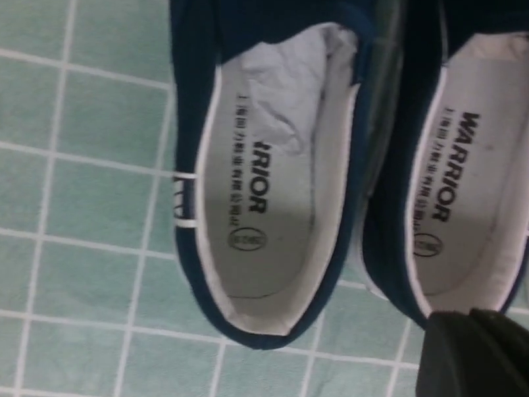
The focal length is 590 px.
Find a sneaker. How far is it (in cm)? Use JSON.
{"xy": [274, 26], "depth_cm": 19.9}
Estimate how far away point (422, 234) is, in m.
0.27
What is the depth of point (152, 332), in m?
0.30
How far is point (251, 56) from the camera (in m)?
0.24
